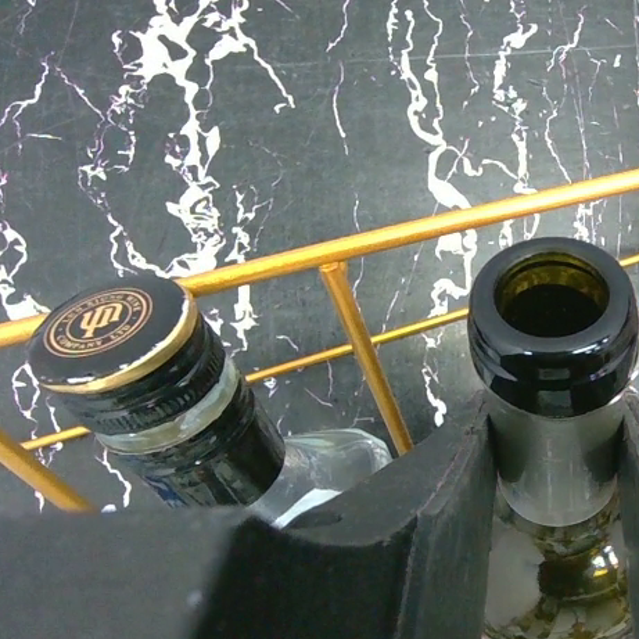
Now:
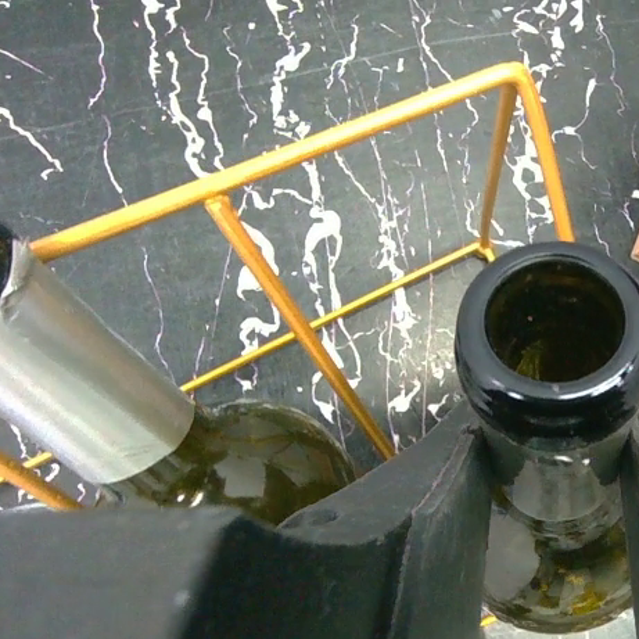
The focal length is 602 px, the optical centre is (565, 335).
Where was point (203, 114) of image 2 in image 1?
[429, 75]
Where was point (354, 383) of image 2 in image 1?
hidden
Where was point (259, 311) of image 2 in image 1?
[454, 273]
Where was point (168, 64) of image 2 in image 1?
[405, 22]
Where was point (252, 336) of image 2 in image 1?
[443, 296]
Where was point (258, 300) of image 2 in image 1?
[454, 262]
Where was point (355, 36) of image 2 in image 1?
[580, 26]
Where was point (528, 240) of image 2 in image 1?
out of view
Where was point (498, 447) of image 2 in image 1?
on the gripper
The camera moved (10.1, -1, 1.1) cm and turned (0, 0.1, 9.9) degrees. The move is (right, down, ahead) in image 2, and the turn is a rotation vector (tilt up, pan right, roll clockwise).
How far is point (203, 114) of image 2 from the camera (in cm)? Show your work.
Same point in image 1: (429, 75)
Lens distortion: small
With the camera's turn undone = (429, 75) rotated by (0, -0.1, -9.9) degrees = (385, 102)
Disparity in x = 385 − 203 = 182 px
Pixels from centre = 385 − 565 = -180 px
Depth = (focal length × move right − pixels from centre × move ahead) ÷ disparity = (602 × 10.1 − (-180) × 1.1) ÷ 182 = (6080.2 − (-198)) ÷ 182 = 6278.2 ÷ 182 = 34.5 cm
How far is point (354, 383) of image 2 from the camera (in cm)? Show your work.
Same point in image 1: hidden, so can't triangulate
Depth by eye ≈ 34.0 cm
